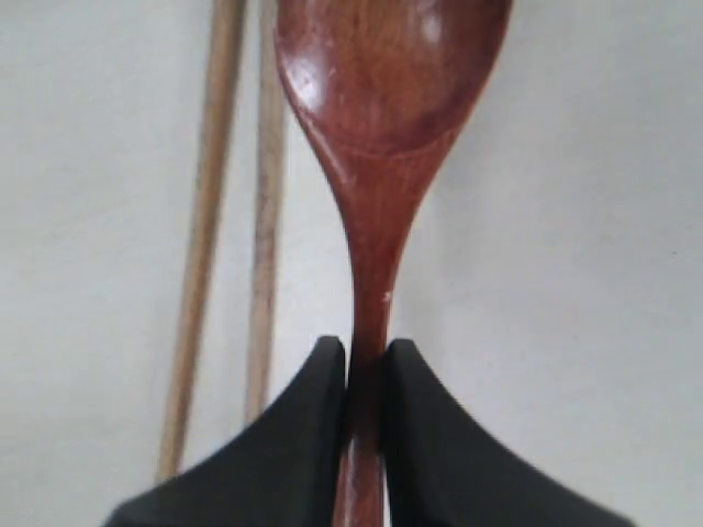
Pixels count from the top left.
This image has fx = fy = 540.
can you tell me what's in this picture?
a dark gripper is holding a shiny reddish-brown spoon over a pale surface, with two thin brown sticks lying to the left.
I need to know if the spoon located at x=388, y=99 is closer than 7 centimetres to the camera. Answer yes or no.
no
Checking: how far is the spot at pixel x=42, y=507 from my camera right now (cm)? Leave out the unit.
20.0
Please determine how far apart the spot at pixel x=42, y=507 and the spoon located at x=388, y=99 are. (in cm) Leave out the unit.
19.9
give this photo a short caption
gripper holding a wooden spoon
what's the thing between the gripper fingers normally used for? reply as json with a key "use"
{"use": "eating, stirring or serving food"}
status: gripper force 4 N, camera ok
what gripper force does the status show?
4 N
